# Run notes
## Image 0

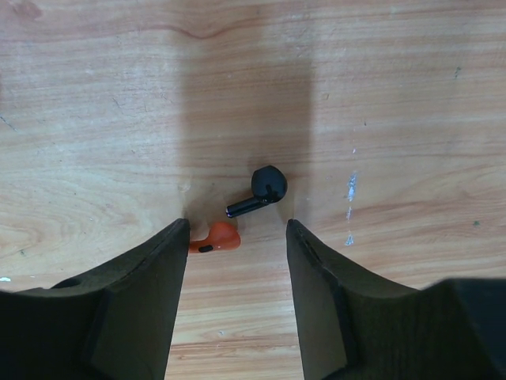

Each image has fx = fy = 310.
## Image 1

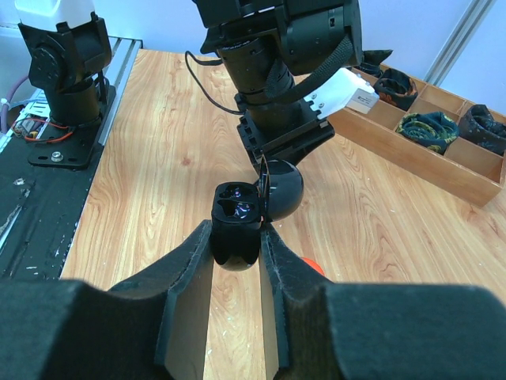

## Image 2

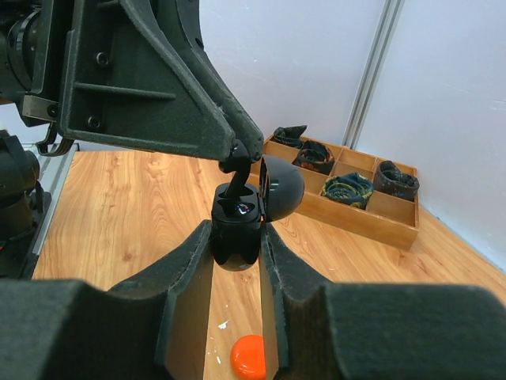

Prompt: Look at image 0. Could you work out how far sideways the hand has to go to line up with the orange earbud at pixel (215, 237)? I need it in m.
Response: 0.011 meters left

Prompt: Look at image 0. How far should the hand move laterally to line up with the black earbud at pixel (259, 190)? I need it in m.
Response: 0.010 meters right

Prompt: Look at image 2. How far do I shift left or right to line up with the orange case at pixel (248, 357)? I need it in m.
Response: 0.004 meters right

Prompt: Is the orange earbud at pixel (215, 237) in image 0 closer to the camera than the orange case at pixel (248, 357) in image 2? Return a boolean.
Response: true

